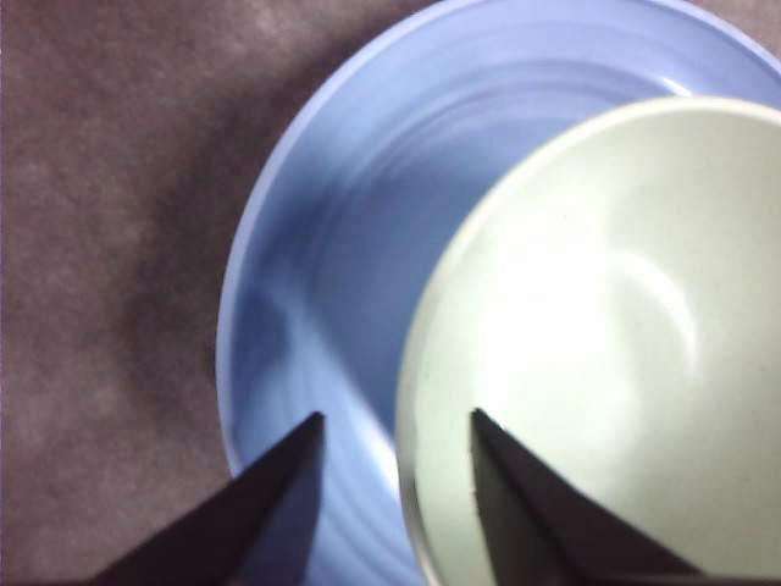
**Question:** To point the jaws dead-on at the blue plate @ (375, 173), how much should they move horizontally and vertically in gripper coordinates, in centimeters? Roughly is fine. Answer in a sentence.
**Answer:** To center the blue plate @ (375, 173) on the tool axis, the gripper moves 1cm left and 5cm up.

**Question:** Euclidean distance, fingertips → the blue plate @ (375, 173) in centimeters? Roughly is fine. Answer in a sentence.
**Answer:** The Euclidean distance from the gripper fingertips to the blue plate is 7cm.

